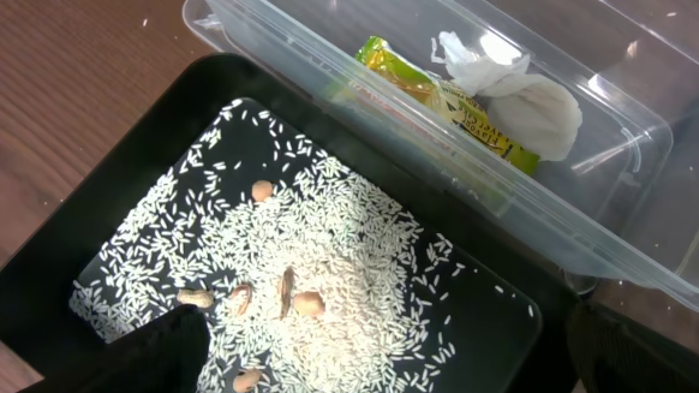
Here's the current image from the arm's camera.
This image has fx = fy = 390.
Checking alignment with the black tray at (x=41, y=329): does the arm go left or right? I'd say left.
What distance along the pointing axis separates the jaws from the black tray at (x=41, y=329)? Still 87 mm.
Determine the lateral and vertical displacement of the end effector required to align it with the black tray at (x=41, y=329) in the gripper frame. Go 191 mm to the left and 94 mm down.
